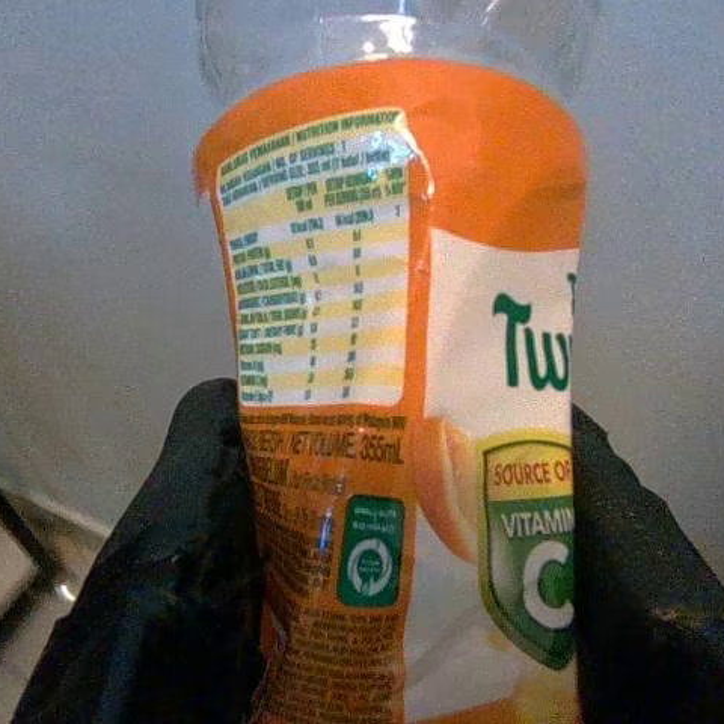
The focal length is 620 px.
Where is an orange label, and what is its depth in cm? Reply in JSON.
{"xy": [356, 181], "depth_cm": 6.2}
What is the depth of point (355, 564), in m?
0.062
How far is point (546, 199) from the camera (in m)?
0.065
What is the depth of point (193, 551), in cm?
6.0
